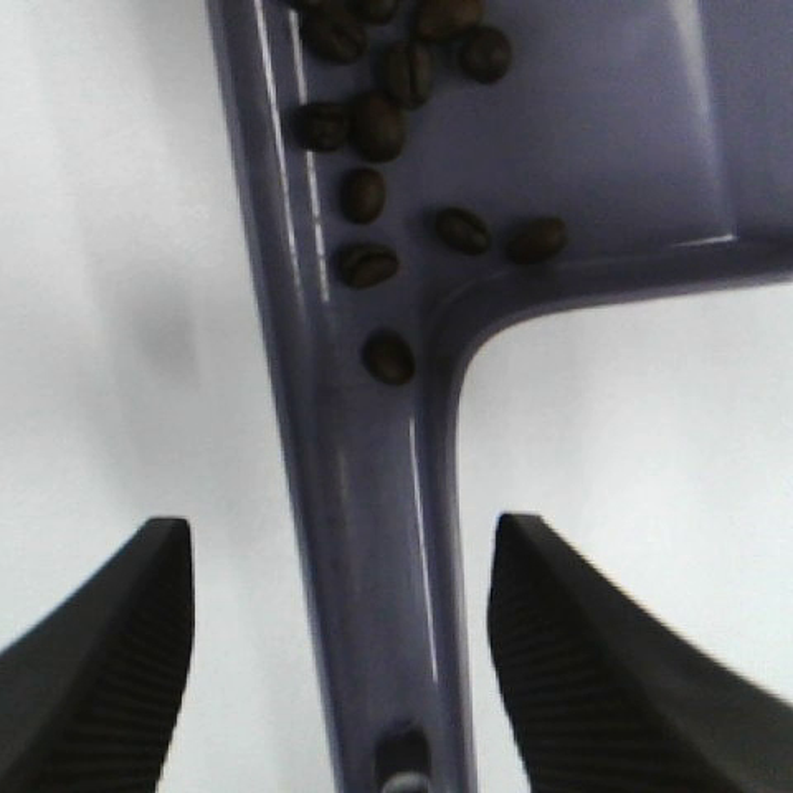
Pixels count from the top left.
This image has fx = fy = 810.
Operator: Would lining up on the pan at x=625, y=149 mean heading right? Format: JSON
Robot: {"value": true}
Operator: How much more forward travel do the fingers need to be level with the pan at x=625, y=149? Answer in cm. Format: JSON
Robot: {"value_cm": 4.9}
